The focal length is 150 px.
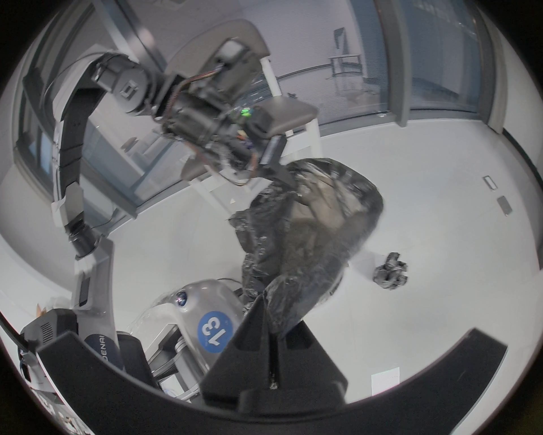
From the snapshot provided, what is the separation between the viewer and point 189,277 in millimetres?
706

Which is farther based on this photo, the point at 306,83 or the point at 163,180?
the point at 163,180

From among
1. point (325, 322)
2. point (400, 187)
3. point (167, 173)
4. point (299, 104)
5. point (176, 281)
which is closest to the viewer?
point (299, 104)

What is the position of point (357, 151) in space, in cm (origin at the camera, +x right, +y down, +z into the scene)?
(52.8, -40.0, 76.8)

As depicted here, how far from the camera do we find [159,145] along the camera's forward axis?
3.295 feet

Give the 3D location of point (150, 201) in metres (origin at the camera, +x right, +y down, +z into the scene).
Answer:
(-1.427, -0.189, 1.422)

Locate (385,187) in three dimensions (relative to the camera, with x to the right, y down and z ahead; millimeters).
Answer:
(544, -143, 580)

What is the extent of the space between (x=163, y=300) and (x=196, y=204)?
0.81 m

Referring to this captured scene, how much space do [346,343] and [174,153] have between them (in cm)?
164.0

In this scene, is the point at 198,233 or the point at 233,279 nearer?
the point at 233,279

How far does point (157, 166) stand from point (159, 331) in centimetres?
142.2

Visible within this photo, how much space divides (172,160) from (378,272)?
1.60 metres

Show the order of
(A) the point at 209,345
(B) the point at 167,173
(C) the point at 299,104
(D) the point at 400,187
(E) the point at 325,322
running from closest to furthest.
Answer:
(A) the point at 209,345 < (C) the point at 299,104 < (E) the point at 325,322 < (D) the point at 400,187 < (B) the point at 167,173

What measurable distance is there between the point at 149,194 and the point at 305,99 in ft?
6.07

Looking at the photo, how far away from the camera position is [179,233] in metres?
0.94

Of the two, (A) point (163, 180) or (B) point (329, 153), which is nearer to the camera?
(B) point (329, 153)

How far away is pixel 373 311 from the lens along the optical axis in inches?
14.33

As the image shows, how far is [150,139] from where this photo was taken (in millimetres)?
939

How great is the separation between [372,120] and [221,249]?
1.34 m

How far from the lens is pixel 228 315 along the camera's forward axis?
29.1 cm

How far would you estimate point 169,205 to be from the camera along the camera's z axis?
1237 mm

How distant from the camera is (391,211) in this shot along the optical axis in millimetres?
513

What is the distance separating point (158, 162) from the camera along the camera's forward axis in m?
1.13
